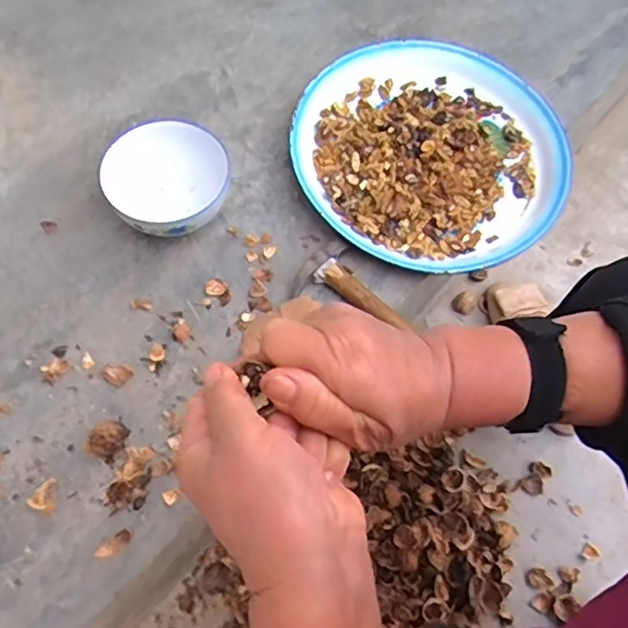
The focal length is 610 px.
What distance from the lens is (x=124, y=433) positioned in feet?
2.010

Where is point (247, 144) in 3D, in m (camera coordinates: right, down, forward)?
(-0.086, -0.221, 0.793)

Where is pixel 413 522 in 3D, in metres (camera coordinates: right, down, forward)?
(0.125, 0.261, 0.763)

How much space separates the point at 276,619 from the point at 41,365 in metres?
0.496

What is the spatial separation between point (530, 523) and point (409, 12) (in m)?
0.758

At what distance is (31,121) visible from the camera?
0.805 meters

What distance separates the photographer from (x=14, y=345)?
2.211 feet

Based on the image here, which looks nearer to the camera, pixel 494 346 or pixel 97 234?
pixel 494 346

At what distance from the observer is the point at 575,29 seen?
908 millimetres

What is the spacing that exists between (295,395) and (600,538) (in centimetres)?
69.4

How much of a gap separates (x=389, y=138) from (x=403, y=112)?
58 millimetres

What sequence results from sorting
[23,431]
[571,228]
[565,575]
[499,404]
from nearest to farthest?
[499,404], [23,431], [565,575], [571,228]

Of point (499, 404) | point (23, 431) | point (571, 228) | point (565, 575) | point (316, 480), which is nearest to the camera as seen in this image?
point (316, 480)

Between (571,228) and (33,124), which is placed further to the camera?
(571,228)

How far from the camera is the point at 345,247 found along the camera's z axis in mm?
704

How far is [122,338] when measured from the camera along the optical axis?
674 millimetres

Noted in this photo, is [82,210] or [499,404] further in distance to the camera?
[82,210]

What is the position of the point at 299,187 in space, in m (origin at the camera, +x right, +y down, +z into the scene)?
(-0.018, -0.156, 0.750)

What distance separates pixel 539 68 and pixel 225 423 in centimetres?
83.3

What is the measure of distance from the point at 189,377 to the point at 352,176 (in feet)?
1.025

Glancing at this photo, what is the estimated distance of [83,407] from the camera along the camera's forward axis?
648 millimetres

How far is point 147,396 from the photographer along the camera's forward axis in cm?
65.4

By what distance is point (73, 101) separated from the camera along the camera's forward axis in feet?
2.693
